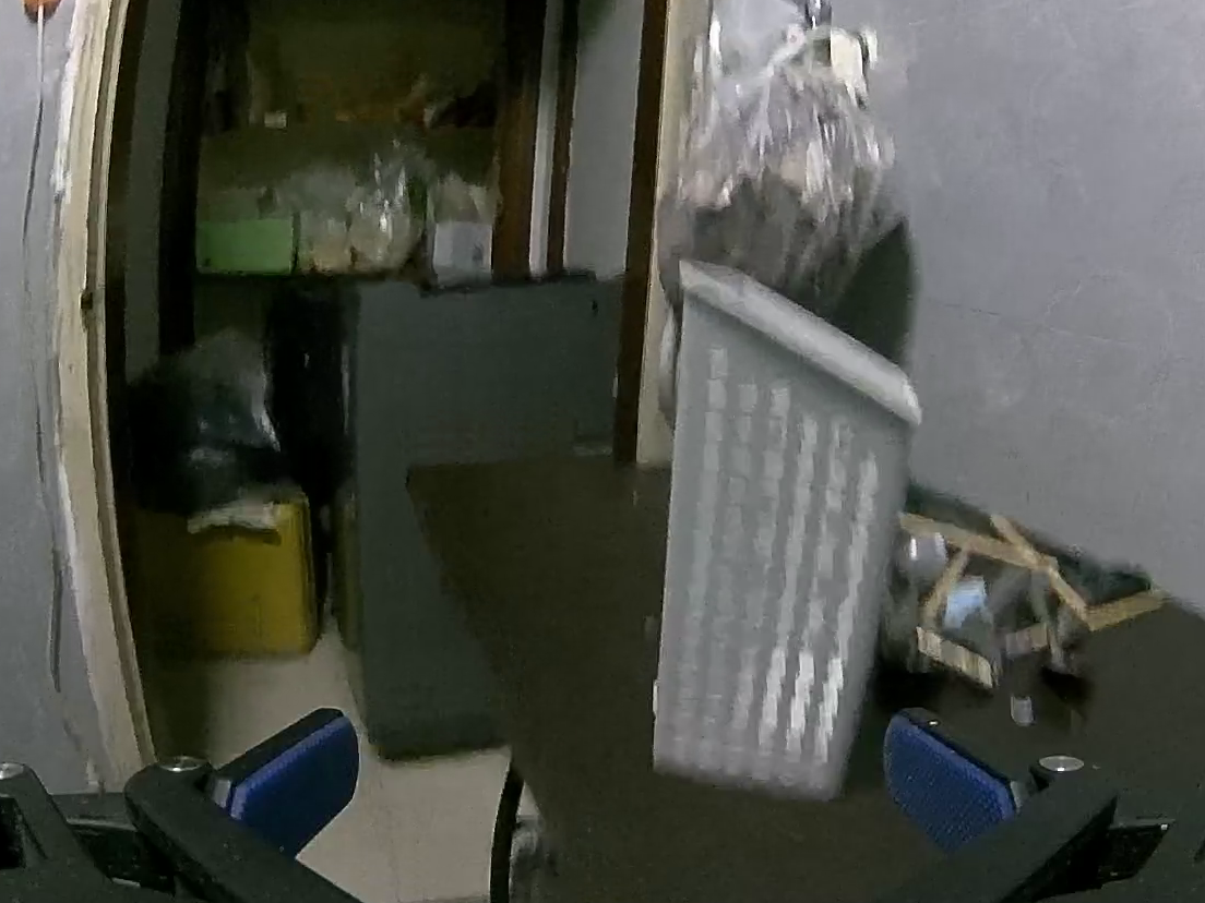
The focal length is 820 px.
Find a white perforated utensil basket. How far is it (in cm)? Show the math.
Position in the image: (797, 424)
Edges: (668, 524), (893, 538)
Size in pixels = √((893 − 668)² + (538 − 524)²) = 225 px
Real size ≈ 7.2 cm
Distance = focal length × real size / size in pixels = 820 × 7.2 / 225 = 26.2 cm
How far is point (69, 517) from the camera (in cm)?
78.9
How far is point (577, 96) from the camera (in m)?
1.843
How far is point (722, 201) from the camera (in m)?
0.658
